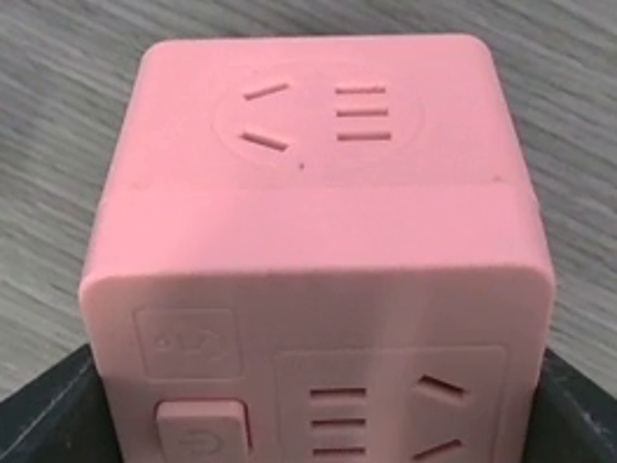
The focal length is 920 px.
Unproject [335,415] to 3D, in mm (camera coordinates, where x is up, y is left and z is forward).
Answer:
(-25, -4, 124)

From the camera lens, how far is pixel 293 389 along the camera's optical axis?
0.121 metres

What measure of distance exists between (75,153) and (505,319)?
0.359ft

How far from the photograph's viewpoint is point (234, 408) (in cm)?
12.3

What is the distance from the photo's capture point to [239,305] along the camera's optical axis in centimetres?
11.3

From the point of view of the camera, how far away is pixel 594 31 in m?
0.189

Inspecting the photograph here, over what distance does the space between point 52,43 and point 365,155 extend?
94 millimetres

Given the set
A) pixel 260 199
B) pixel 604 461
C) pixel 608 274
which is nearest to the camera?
pixel 604 461

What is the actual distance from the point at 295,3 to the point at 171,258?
0.310ft

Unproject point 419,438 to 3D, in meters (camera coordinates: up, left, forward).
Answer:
(-0.029, -0.016, 0.127)

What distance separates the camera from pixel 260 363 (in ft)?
0.389

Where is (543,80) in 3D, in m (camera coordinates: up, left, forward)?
(0.031, -0.049, 0.189)

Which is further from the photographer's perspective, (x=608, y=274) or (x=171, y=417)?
(x=608, y=274)

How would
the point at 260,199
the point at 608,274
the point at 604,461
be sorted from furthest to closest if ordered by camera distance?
the point at 608,274
the point at 260,199
the point at 604,461

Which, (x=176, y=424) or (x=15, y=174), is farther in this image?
(x=15, y=174)

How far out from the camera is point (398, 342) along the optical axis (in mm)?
117

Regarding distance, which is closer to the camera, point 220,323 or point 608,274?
point 220,323

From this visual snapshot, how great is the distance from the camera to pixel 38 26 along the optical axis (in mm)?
192

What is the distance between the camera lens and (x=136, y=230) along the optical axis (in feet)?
0.381

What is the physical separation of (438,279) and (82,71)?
109 mm

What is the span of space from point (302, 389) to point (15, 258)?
0.308 ft

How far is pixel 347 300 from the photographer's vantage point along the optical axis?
0.113 m
